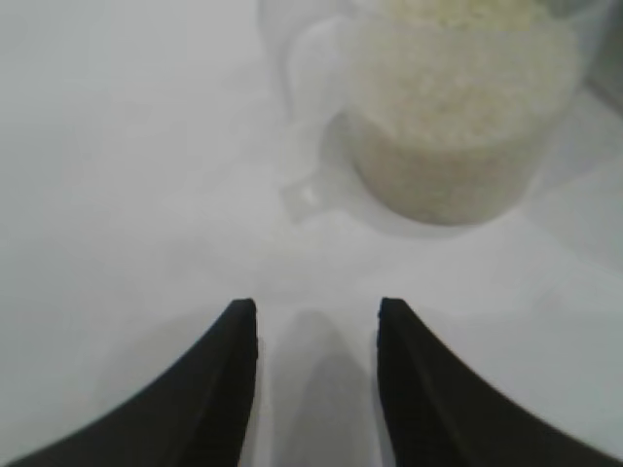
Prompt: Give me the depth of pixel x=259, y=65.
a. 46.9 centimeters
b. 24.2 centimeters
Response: b.

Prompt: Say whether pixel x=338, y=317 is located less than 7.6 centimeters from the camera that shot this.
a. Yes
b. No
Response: b.

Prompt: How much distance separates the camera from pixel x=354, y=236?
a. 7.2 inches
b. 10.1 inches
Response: a.

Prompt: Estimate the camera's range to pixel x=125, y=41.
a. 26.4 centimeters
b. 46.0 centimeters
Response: a.

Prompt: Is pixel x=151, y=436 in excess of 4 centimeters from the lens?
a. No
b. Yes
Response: b.

